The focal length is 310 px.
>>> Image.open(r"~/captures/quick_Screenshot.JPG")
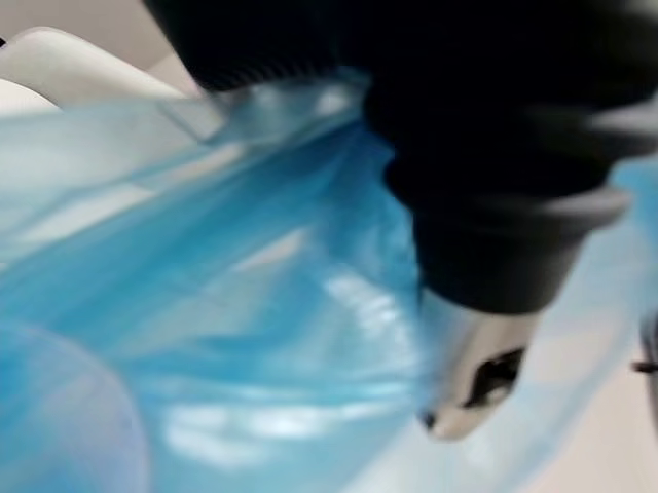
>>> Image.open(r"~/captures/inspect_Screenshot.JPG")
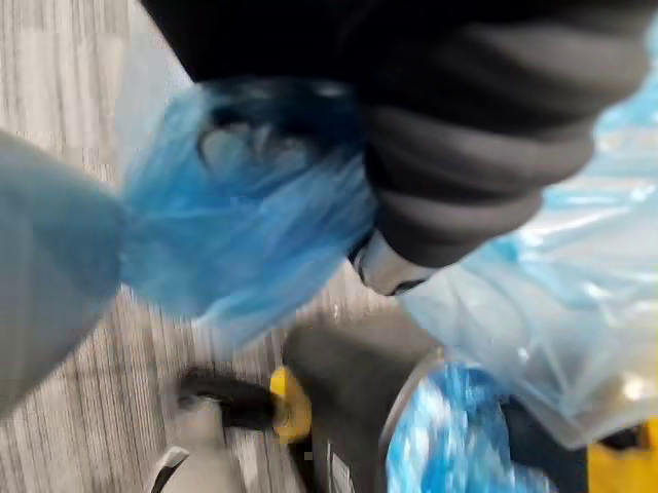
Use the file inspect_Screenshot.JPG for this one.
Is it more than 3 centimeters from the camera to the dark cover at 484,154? Yes
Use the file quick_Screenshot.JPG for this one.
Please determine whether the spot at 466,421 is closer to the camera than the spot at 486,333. No
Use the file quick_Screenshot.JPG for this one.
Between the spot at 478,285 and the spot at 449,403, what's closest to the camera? The spot at 478,285
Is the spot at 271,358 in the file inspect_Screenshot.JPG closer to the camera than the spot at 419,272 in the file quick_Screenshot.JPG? No
